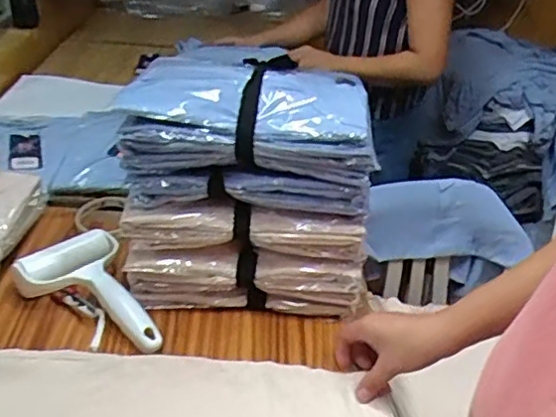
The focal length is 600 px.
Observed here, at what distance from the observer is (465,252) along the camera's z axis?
1218mm

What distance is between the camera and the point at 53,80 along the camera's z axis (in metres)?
1.170

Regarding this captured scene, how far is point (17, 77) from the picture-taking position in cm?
121.5

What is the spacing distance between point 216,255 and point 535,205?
148.8 centimetres

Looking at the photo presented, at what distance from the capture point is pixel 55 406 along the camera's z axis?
55.3 centimetres

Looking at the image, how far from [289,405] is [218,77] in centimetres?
34.1

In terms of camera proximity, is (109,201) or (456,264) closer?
(109,201)

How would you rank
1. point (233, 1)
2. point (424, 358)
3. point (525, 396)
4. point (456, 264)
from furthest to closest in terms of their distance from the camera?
1. point (233, 1)
2. point (456, 264)
3. point (424, 358)
4. point (525, 396)

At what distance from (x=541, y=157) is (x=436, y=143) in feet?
1.001

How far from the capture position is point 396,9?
1.249m

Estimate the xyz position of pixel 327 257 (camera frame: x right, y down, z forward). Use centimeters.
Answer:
(5.3, 5.3, 64.4)

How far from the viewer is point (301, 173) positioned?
1.976 ft

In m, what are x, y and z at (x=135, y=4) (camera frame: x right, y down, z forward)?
(-0.375, -0.537, 1.576)

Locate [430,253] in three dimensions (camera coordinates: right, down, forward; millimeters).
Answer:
(306, 91, 1202)

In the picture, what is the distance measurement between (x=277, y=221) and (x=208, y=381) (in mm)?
176

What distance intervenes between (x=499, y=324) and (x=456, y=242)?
2.314 ft

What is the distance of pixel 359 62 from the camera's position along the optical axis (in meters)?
1.272

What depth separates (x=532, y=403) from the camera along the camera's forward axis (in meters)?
0.262

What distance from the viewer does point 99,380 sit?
1.889 feet

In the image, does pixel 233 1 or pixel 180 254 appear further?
pixel 233 1

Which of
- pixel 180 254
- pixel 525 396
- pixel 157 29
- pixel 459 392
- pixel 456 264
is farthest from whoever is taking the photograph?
pixel 157 29

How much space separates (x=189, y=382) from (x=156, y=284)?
0.392 feet

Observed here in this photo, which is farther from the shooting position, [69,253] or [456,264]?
[456,264]
